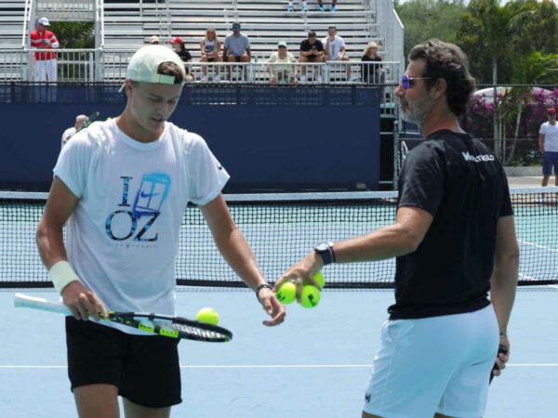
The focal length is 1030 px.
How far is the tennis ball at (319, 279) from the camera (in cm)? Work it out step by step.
Endpoints: (316, 272), (322, 288)
True size ≈ 5.5 cm
Apparent size = √((322 − 316)² + (288 − 272)²) = 17 px
Depth = focal length × true size ÷ apparent size = 1030 × 5.5 ÷ 17 = 333.2 cm
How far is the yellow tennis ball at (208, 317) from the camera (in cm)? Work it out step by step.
Endpoints: (195, 317), (219, 317)
True size ≈ 8.7 cm
Apparent size = 219 − 195 = 24 px
Depth = focal length × true size ÷ apparent size = 1030 × 8.7 ÷ 24 = 373.4 cm
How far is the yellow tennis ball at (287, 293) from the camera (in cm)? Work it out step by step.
Endpoints: (286, 281), (286, 304)
True size ≈ 7.6 cm
Apparent size = 304 − 281 = 23 px
Depth = focal length × true size ÷ apparent size = 1030 × 7.6 ÷ 23 = 340.3 cm
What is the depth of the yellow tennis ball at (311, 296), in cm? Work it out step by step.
Endpoints: (310, 284), (310, 308)
True size ≈ 7.6 cm
Apparent size = 308 − 284 = 24 px
Depth = focal length × true size ÷ apparent size = 1030 × 7.6 ÷ 24 = 326.2 cm
